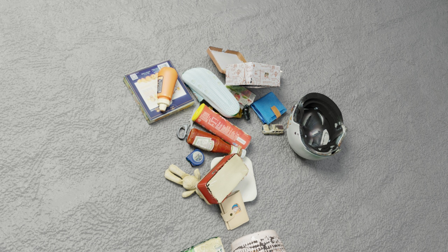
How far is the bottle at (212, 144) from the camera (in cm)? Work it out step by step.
Opposite edges: (188, 134), (244, 156)
Physical span parallel to the image plane: about 20.8 cm
Apparent span = sqrt((244 - 188)^2 + (156 - 134)^2) = 60 px
Focal length: about 320 px
Depth = focal length * physical span / apparent span = 320 * 20.8 / 60 = 110.9 cm
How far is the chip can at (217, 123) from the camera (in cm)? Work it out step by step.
Opposite edges: (195, 110), (248, 145)
Physical span parallel to the image plane: about 22.3 cm
Apparent span = sqrt((248 - 195)^2 + (145 - 110)^2) = 64 px
Depth = focal length * physical span / apparent span = 320 * 22.3 / 64 = 111.5 cm
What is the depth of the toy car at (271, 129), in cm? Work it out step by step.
Opposite edges: (261, 129), (284, 129)
Physical span parallel to the image plane: about 8.7 cm
Apparent span = 284 - 261 = 23 px
Depth = focal length * physical span / apparent span = 320 * 8.7 / 23 = 121.0 cm
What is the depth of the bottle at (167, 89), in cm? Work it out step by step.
Opposite edges: (167, 66), (164, 111)
Physical span parallel to the image plane: about 14.9 cm
Apparent span = sqrt((167 - 164)^2 + (111 - 66)^2) = 45 px
Depth = focal length * physical span / apparent span = 320 * 14.9 / 45 = 106.0 cm
